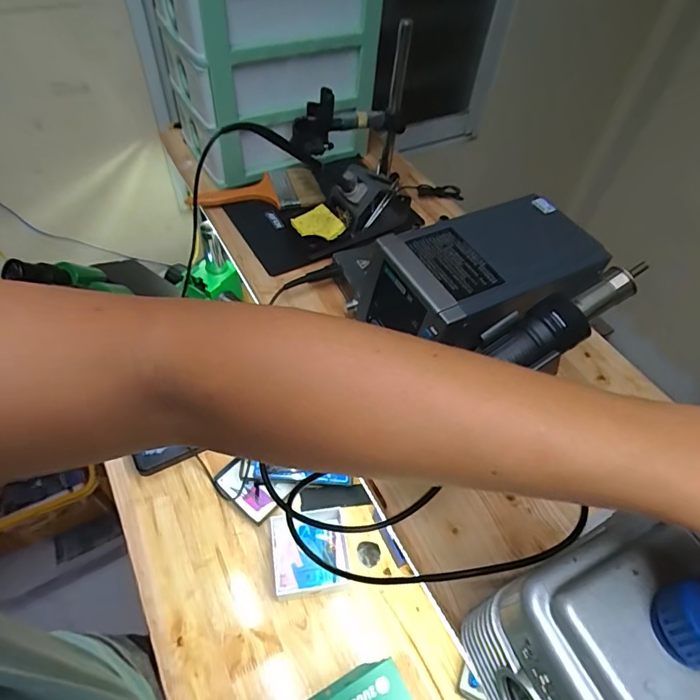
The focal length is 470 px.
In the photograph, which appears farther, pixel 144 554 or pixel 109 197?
pixel 109 197

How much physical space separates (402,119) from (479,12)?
0.239 meters

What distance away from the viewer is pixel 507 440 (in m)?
0.176

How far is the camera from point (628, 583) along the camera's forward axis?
0.239 meters

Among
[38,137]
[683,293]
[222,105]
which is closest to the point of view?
[222,105]

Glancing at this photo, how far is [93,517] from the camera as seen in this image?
1.132 meters

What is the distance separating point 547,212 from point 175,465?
612 mm

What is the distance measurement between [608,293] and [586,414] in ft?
0.718

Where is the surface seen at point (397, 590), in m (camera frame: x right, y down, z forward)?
(0.065, 0.328, 0.637)

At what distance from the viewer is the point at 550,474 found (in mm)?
174

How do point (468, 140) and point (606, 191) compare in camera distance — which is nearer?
point (468, 140)

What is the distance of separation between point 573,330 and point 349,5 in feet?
1.732

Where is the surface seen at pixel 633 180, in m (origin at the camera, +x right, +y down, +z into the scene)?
(0.891, -0.532, 1.467)

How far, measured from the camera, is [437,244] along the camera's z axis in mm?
391

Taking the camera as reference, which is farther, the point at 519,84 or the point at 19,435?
the point at 519,84

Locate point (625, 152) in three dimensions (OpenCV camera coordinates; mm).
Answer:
(821, -589, 1392)

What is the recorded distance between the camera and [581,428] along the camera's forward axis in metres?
0.171

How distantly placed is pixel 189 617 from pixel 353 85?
30.26 inches

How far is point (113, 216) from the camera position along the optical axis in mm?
864

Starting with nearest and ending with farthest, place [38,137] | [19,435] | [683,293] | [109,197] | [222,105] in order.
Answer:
[19,435]
[222,105]
[38,137]
[109,197]
[683,293]

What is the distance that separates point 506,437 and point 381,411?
48 millimetres

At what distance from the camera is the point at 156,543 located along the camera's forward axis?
2.131 ft

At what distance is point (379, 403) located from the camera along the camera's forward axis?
0.184 metres
